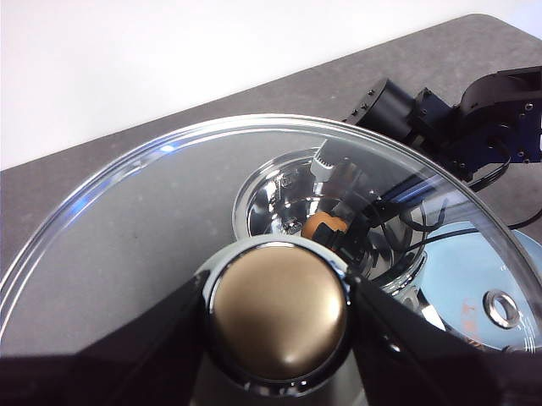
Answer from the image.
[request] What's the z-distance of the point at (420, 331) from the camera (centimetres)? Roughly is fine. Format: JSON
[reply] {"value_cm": 9}
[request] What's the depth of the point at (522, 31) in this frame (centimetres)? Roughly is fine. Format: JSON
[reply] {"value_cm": 103}
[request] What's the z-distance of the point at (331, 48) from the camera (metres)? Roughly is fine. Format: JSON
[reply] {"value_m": 0.97}
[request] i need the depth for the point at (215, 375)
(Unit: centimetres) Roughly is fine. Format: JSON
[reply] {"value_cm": 11}
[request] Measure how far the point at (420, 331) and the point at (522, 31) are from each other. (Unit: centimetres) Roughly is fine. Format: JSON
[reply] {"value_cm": 124}
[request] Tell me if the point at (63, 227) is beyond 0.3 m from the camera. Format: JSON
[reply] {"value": false}
